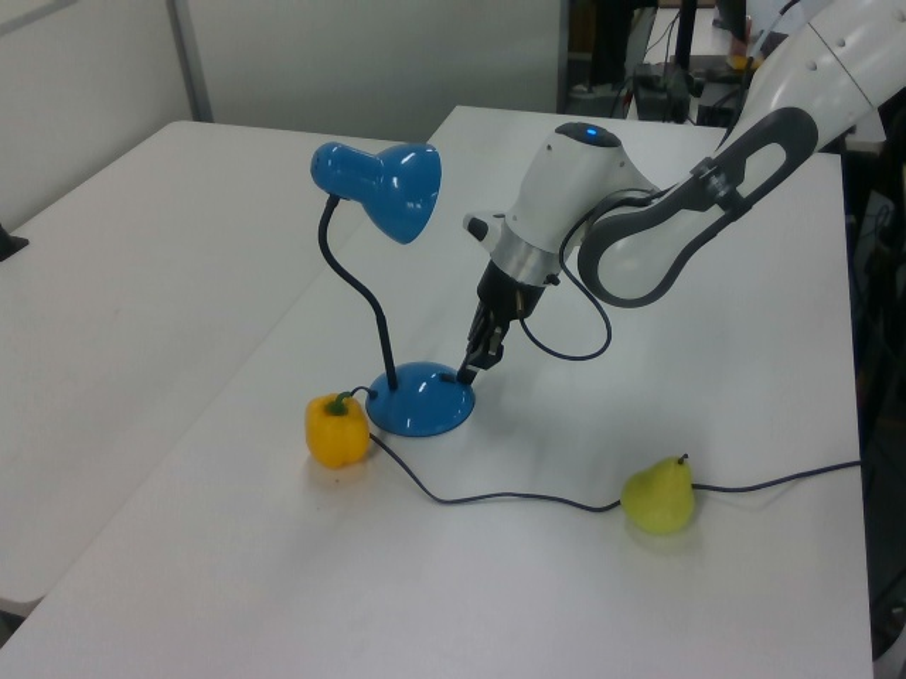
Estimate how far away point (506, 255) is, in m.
0.972
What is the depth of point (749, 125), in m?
0.814
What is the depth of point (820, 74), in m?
0.802
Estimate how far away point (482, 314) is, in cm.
106.2
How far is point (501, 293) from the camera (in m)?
0.997
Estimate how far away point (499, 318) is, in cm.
101.3
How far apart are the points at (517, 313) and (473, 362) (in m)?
0.085
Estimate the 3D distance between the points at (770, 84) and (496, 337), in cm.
40.1
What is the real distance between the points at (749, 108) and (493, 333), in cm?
37.4
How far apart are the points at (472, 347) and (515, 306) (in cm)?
9.1
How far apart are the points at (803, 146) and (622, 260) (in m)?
0.196
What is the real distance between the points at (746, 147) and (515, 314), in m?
0.322
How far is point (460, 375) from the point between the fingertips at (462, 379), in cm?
1.6
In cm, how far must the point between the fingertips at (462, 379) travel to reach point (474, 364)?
5.9
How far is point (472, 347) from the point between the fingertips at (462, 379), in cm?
6.5
